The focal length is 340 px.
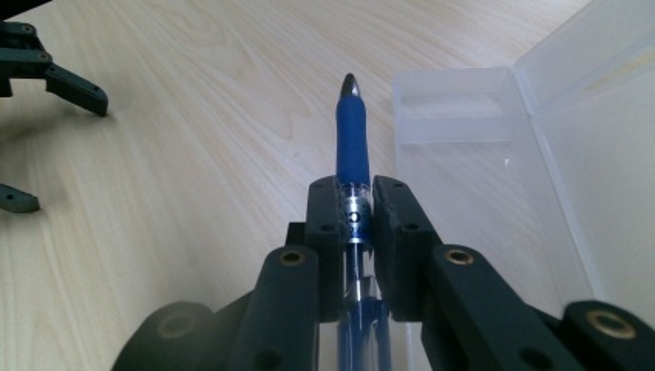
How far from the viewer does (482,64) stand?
0.775 ft

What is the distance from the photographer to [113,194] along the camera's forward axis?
21.3 centimetres

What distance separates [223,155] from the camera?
219 mm

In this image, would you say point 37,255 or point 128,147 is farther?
point 128,147

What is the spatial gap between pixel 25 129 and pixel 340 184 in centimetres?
29.2

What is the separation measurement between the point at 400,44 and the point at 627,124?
154mm

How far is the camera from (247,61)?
273 millimetres

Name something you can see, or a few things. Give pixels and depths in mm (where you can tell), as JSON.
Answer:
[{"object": "table", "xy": [193, 116], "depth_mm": 244}, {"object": "blue pen", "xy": [352, 129], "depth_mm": 104}, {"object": "open clear plastic case", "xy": [479, 155]}]

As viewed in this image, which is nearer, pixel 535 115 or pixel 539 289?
pixel 539 289

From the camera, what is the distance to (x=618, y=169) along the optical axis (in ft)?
0.585

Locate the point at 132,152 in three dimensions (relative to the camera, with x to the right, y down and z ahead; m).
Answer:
(-0.135, -0.023, 0.232)

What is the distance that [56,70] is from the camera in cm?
22.9

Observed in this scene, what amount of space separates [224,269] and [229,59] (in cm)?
18.3

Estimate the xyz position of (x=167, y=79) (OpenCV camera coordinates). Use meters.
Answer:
(-0.130, -0.086, 0.273)

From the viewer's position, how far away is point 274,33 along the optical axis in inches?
11.45

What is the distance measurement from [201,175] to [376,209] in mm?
152

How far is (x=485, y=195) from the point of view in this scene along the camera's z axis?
180mm

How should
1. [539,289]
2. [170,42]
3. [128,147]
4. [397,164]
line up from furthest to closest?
[170,42], [128,147], [397,164], [539,289]
